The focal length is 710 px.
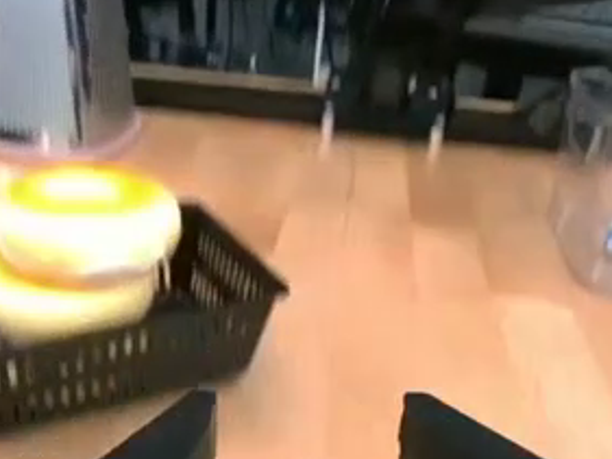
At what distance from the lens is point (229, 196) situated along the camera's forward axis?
56.1 centimetres

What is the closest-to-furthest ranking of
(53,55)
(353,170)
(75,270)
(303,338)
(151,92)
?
(75,270)
(303,338)
(53,55)
(353,170)
(151,92)

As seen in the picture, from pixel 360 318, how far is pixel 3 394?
0.688 feet

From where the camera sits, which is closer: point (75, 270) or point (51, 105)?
point (75, 270)

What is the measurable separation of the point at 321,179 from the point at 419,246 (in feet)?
0.444

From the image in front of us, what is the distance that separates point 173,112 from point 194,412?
2.273 ft

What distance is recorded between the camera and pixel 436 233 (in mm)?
534

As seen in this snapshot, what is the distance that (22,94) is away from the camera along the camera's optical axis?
0.575 metres

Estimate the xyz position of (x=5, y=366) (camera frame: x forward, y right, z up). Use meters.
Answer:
(0.269, -0.121, -0.055)

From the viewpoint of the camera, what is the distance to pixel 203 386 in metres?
0.344

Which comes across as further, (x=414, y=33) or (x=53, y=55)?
(x=414, y=33)

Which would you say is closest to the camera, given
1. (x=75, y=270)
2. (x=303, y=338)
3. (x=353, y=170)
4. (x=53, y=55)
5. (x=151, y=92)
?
(x=75, y=270)

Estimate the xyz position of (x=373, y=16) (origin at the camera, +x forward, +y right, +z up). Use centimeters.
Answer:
(69.1, 6.0, 19.8)

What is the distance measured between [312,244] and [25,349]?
258mm

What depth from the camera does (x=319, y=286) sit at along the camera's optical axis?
44.6cm

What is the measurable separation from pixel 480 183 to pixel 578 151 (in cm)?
13.0

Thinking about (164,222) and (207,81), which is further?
(207,81)

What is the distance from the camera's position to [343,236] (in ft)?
1.685

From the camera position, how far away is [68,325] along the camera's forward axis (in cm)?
28.7

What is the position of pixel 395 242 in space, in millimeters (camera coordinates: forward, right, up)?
(515, 62, -11)

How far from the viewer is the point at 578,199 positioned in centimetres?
51.2

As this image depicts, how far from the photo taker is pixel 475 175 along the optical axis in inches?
26.13

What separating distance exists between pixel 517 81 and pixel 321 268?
676mm
